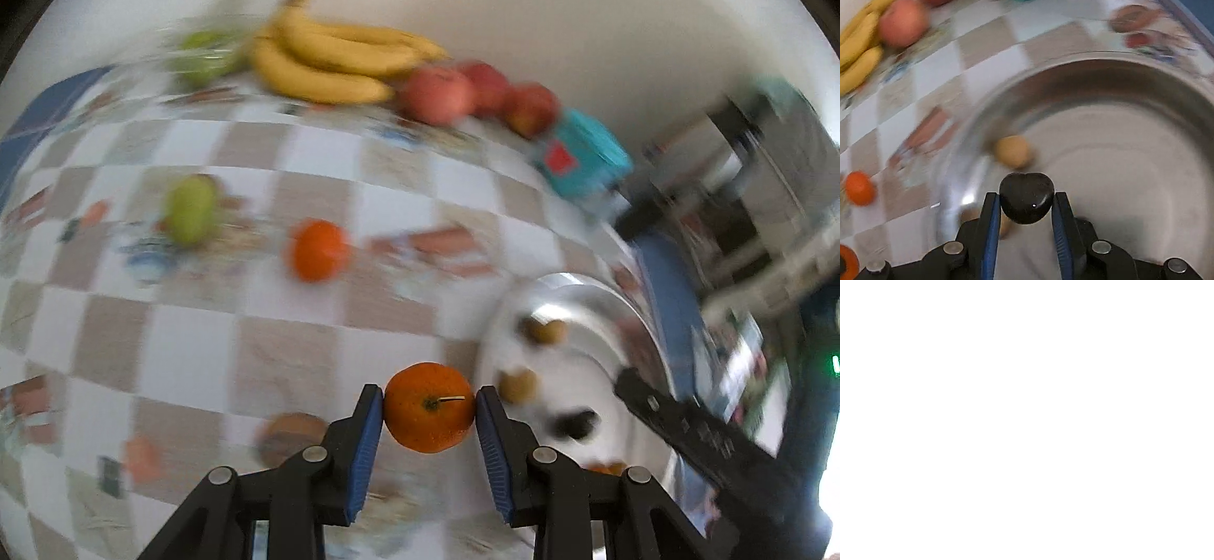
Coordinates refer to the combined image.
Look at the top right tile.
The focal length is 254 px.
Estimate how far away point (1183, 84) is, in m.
0.145
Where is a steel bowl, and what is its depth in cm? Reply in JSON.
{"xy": [1200, 140], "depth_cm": 14.6}
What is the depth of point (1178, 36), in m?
0.191
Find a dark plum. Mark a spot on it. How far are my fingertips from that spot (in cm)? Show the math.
Where the fingertips would meet: pixel (1025, 205), depth: about 12.9 cm
Dark plum: pixel (1026, 197), depth: about 11.7 cm
Forward = object depth - fingertip depth = 11.7 - 12.9 = -1.2 cm
Right of the fingertips: about 0.1 cm
Down from the fingertips: about -0.7 cm
Total distance = sqrt(forward^2 + right^2 + down^2) = sqrt((-1.2)^2 + 0.1^2 + (-0.7)^2) = 1.4 cm
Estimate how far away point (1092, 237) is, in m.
0.086
